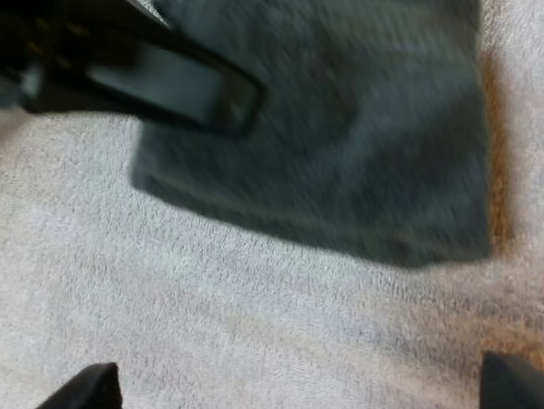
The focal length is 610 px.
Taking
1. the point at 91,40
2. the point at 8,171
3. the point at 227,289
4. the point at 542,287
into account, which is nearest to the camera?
the point at 91,40

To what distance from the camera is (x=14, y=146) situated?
0.453 m

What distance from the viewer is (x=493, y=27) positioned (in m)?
0.310

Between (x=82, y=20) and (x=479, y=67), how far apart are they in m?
0.191

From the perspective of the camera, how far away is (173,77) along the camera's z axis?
0.734ft

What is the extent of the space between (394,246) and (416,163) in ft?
0.140

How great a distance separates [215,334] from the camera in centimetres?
35.3

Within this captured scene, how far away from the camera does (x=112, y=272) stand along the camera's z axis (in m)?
0.393

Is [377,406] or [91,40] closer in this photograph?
[91,40]

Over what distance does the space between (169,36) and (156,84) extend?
18 mm

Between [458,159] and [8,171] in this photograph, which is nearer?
[458,159]

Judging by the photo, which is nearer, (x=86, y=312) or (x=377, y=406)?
(x=377, y=406)

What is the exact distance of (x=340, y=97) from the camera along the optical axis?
29.5 centimetres

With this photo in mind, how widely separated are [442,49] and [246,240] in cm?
14.7

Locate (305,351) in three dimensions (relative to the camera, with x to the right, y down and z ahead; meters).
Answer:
(0.018, 0.078, 0.326)

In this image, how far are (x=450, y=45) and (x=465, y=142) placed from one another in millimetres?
49

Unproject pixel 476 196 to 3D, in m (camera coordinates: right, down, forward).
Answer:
(0.094, -0.004, 0.284)

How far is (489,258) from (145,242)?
0.206 metres

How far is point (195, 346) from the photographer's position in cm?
35.7

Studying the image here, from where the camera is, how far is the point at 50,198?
1.402 ft

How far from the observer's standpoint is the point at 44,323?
41.0cm

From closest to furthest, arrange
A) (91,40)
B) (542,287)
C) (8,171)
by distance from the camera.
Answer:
(91,40) → (542,287) → (8,171)

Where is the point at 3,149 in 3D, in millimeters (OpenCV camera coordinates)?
(-200, -41, 457)
